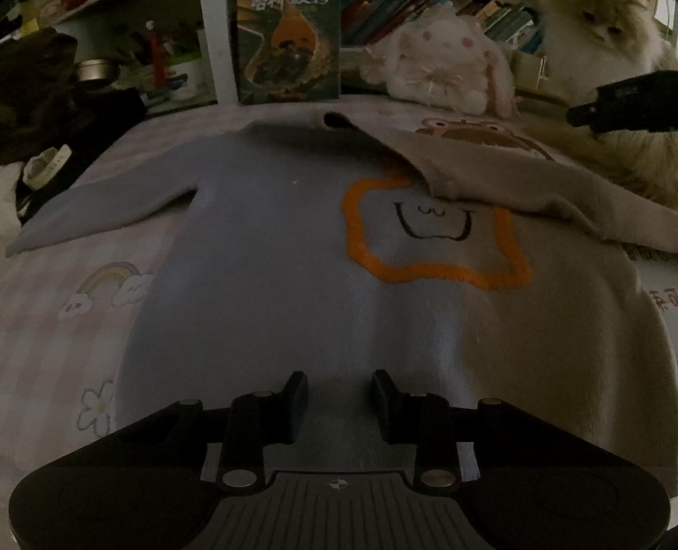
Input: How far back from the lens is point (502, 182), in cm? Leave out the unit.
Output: 26.8
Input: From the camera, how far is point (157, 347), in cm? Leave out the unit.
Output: 17.1
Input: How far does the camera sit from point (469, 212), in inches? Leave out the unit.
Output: 10.4
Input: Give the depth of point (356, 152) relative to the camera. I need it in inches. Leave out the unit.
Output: 13.0
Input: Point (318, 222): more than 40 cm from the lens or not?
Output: nope
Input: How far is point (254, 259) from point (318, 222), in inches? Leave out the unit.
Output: 2.3
